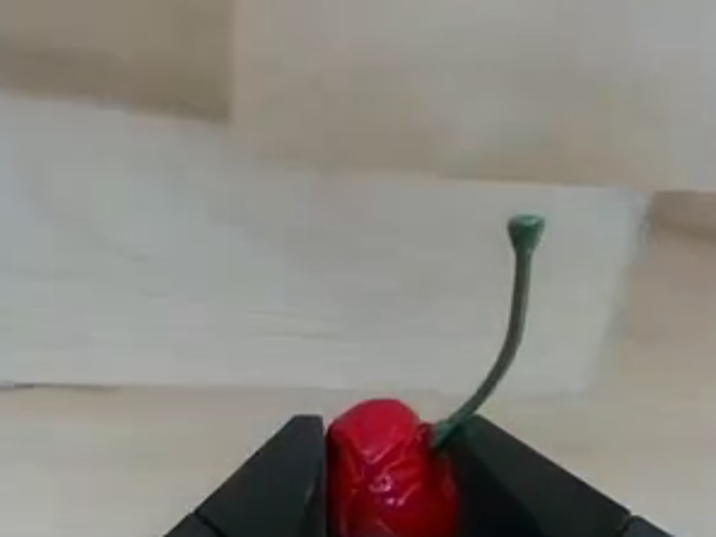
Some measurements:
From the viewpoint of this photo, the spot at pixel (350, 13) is 4.1 in away.
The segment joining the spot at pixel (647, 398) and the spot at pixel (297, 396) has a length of 2.6 in.
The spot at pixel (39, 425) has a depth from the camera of 5.4 in.
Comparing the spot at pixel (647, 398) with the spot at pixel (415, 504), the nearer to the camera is the spot at pixel (415, 504).
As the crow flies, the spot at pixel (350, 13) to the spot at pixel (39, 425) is 3.5 in.
